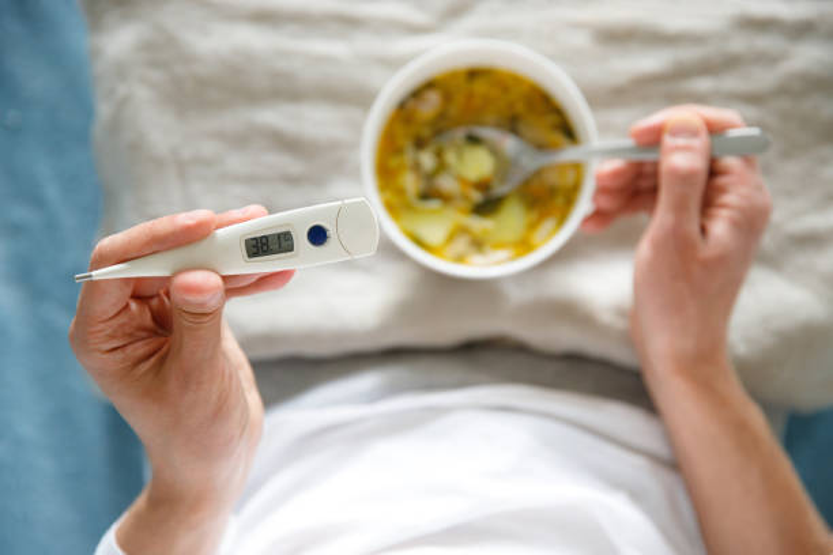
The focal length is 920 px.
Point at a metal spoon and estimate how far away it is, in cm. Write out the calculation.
Pixel: (624, 147)
Edges: (438, 142), (768, 144)
Apparent size = √((768 − 438)² + (144 − 142)²) = 330 px
True size ≈ 17.7 cm
Distance = focal length × true size ÷ apparent size = 920 × 17.7 ÷ 330 = 49.3 cm
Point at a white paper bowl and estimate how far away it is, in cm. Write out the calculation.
Pixel: (459, 61)
Edges: (459, 276), (492, 40)
Apparent size = √((492 − 459)² + (276 − 40)²) = 238 px
True size ≈ 12.3 cm
Distance = focal length × true size ÷ apparent size = 920 × 12.3 ÷ 238 = 47.5 cm
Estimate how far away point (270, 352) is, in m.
0.520
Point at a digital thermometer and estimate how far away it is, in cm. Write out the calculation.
Pixel: (266, 245)
Edges: (75, 278), (377, 223)
Apparent size = √((377 − 75)² + (278 − 223)²) = 307 px
True size ≈ 12.5 cm
Distance = focal length × true size ÷ apparent size = 920 × 12.5 ÷ 307 = 37.5 cm
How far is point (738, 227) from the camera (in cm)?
48.2
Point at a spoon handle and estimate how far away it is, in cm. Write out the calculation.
Pixel: (636, 153)
Edges: (538, 161), (769, 142)
Apparent size = √((769 − 538)² + (161 − 142)²) = 232 px
True size ≈ 11.7 cm
Distance = focal length × true size ÷ apparent size = 920 × 11.7 ÷ 232 = 46.4 cm
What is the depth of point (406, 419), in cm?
50.8
